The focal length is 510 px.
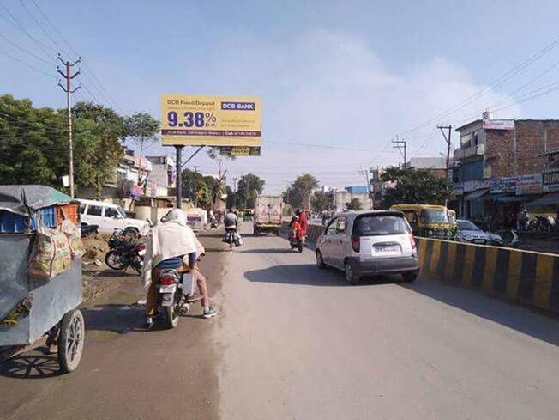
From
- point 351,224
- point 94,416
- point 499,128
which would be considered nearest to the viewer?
point 94,416

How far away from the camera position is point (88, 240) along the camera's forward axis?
19.5 m

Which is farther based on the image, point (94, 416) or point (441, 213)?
point (441, 213)

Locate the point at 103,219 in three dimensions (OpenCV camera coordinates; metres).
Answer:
(-9.36, 0.50, 27.05)

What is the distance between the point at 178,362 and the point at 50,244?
1991mm

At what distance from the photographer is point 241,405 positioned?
4.37 m

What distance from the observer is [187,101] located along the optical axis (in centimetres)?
3198

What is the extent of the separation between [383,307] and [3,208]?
609 centimetres

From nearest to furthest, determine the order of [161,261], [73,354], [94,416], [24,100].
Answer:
[94,416] < [73,354] < [161,261] < [24,100]

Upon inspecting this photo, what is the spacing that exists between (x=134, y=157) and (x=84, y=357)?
47112mm

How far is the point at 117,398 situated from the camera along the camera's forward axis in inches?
180

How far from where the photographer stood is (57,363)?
18.3 feet

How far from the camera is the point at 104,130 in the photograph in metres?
37.1

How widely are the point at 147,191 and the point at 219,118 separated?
840 inches

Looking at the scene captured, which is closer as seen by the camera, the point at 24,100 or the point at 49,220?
the point at 49,220

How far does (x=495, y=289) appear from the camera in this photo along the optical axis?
9.59 meters

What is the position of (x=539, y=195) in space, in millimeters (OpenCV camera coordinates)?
(19830, -1111, 38812)

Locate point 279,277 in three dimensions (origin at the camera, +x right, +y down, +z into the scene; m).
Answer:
(0.01, 1.68, 12.66)

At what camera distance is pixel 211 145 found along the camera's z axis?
1273 inches

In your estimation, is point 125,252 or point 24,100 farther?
point 24,100

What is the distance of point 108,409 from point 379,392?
7.78ft

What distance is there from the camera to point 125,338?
673 cm

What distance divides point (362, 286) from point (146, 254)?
5326 mm
